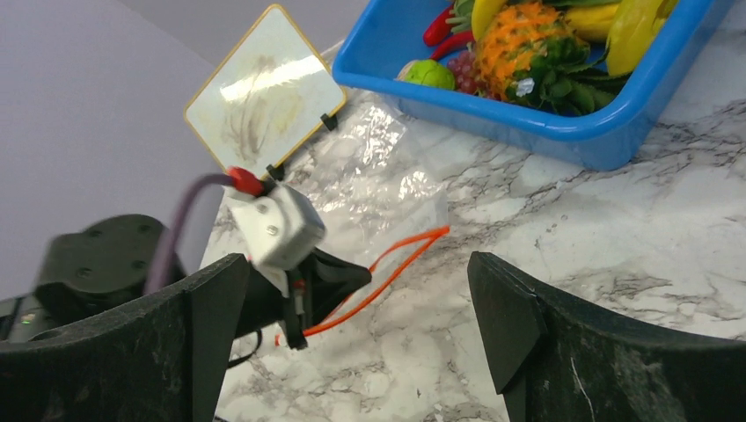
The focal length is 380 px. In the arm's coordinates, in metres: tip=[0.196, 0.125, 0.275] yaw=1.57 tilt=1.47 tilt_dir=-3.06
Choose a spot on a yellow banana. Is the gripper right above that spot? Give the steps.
Yellow banana: pixel (588, 19)
Spot straight below the gripper: (563, 361)
Error right in the image ≈ 0.124 m
Error up in the image ≈ 0.296 m
Image right, in the arm's axes = (cos(yaw), sin(yaw)) = (cos(1.57), sin(1.57)) = (0.001, 1.000)
Image up, in the arm's axes = (-sin(yaw), cos(yaw)) = (-1.000, 0.001)
Move = error right × image right + error up × image up = 0.124 × (0.001, 1.000) + 0.296 × (-1.000, 0.001) = (-0.296, 0.124) m
Target = tip + move = (0.196, 0.125) + (-0.296, 0.124) = (-0.100, 0.249) m
Distance to move = √((-0.296)² + 0.124²) = 0.321 m
Lined up (within 0.02 m)? 0.321 ≥ 0.02, so no
